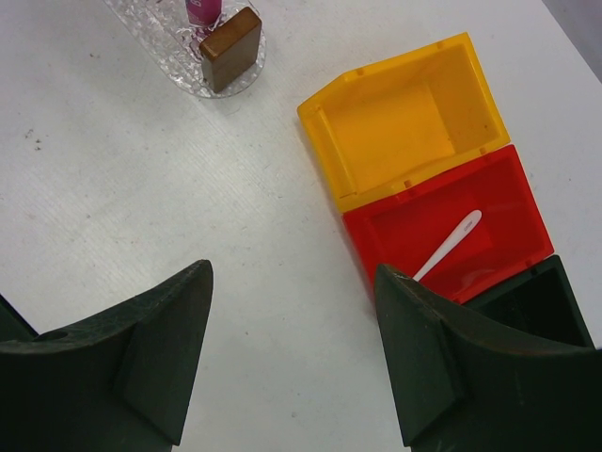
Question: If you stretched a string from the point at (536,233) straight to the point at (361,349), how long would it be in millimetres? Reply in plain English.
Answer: Measured in 3D, the distance from the point at (536,233) to the point at (361,349) is 219 mm.

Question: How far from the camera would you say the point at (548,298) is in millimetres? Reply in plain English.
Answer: The point at (548,298) sits 385 mm from the camera.

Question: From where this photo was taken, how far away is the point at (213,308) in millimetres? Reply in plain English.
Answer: The distance between the camera and the point at (213,308) comes out to 384 mm.

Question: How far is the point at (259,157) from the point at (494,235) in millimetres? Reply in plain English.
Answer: The point at (494,235) lies at a distance from the point at (259,157) of about 286 mm.

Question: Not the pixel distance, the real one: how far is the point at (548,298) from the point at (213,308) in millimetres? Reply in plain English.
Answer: As the crow flies, the point at (548,298) to the point at (213,308) is 351 mm.

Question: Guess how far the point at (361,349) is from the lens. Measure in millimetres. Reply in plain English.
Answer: The point at (361,349) appears at a camera distance of 411 mm.

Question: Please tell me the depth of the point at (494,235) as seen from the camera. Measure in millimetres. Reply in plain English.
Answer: The range from the camera to the point at (494,235) is 430 mm.

